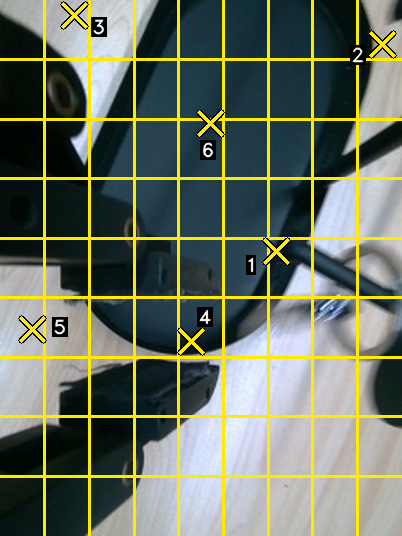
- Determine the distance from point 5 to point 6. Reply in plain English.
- Estimated: 19.6cm.
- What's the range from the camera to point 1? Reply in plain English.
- Close to 27.7cm.
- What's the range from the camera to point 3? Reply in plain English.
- Close to 27.1cm.
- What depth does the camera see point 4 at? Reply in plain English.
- I'd estimate 26.3cm.
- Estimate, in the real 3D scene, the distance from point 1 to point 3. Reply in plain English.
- ~22.1cm
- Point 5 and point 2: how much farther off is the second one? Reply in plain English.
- Close to 5.9cm.
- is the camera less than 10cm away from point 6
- No
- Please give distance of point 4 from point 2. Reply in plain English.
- Approximately 28.3cm.
